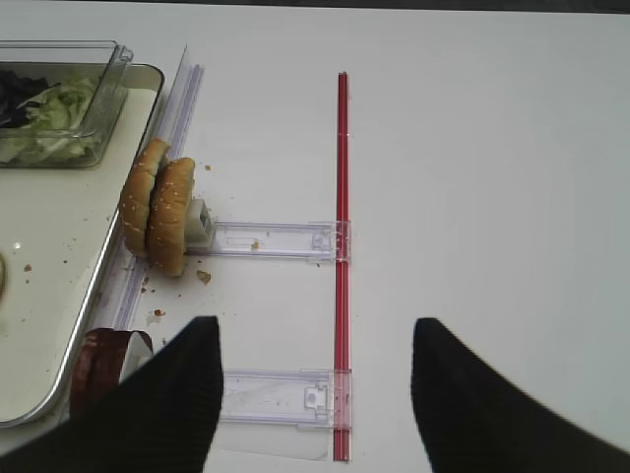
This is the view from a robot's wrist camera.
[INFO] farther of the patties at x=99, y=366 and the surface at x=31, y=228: The surface at x=31, y=228
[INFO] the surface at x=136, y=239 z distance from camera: 33.9 cm
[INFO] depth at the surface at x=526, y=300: 37.6 cm
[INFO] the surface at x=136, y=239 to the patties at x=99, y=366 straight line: 9.0 cm
